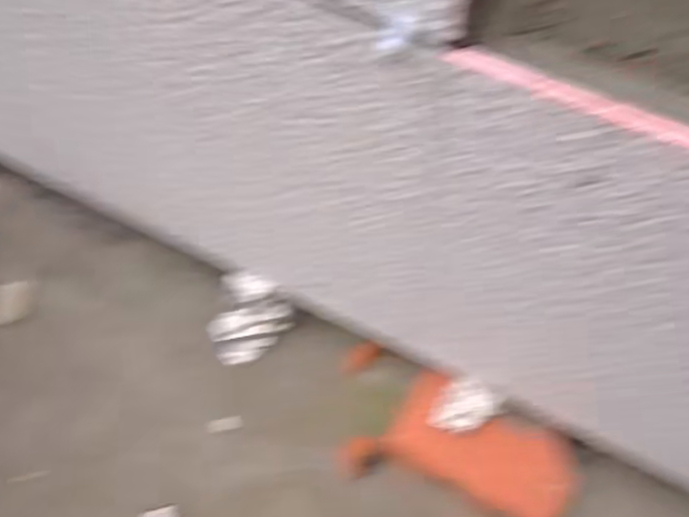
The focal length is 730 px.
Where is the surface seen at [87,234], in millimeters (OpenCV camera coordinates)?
(-238, -22, 674)

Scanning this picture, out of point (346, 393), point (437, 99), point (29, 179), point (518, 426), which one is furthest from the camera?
point (29, 179)

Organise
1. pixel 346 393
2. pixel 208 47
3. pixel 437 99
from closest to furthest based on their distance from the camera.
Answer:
pixel 437 99 < pixel 208 47 < pixel 346 393

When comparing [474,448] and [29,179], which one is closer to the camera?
[474,448]

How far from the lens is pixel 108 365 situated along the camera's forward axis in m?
0.631

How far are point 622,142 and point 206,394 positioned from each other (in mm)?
425

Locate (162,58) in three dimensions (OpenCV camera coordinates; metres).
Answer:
(-0.104, -0.114, 0.415)

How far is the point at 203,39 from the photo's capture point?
1.239 feet

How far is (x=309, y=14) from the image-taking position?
32.7cm

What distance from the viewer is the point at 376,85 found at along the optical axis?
34.6cm

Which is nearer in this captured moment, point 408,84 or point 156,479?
point 408,84

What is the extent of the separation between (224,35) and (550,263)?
20.3 cm

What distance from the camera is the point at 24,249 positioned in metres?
0.675

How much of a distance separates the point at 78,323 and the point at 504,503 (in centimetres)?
39.3

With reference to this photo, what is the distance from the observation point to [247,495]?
1.904 ft

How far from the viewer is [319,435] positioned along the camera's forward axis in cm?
59.8

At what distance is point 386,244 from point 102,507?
12.49 inches

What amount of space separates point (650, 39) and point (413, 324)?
0.291 meters

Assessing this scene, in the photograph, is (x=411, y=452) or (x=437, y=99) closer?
(x=437, y=99)

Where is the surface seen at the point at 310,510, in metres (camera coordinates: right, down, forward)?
(-0.027, 0.201, 0.580)

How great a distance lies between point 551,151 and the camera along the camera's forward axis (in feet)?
1.062

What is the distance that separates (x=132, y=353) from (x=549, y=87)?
18.07 inches

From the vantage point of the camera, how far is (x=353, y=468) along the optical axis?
0.585m
